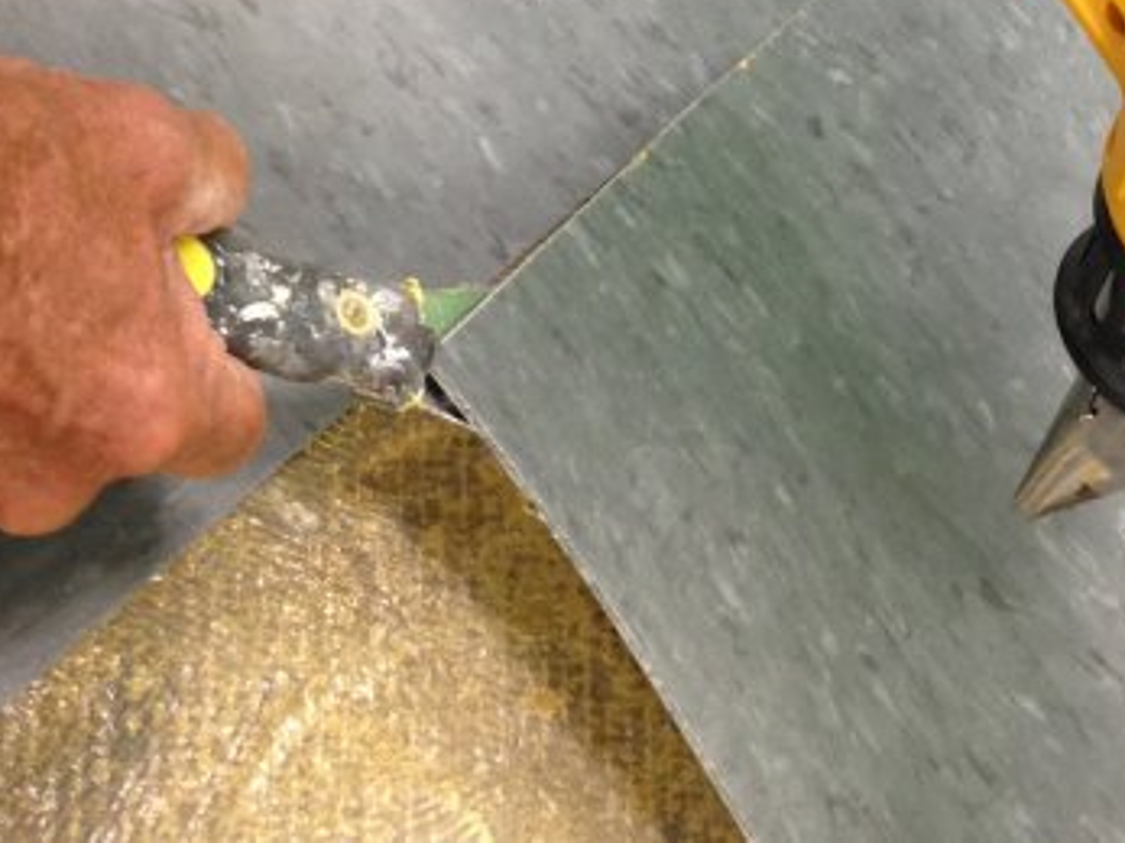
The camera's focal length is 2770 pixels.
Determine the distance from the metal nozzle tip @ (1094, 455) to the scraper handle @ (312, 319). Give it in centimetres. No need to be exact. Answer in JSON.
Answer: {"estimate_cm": 22}
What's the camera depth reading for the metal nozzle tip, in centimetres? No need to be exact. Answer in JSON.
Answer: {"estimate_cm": 76}
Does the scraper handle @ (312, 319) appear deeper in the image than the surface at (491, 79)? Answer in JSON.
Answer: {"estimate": false}
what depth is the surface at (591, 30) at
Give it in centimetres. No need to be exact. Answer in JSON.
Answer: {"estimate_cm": 89}
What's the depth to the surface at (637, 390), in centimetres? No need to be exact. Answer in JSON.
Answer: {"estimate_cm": 82}
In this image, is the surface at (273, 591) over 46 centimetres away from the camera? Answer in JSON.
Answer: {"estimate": true}
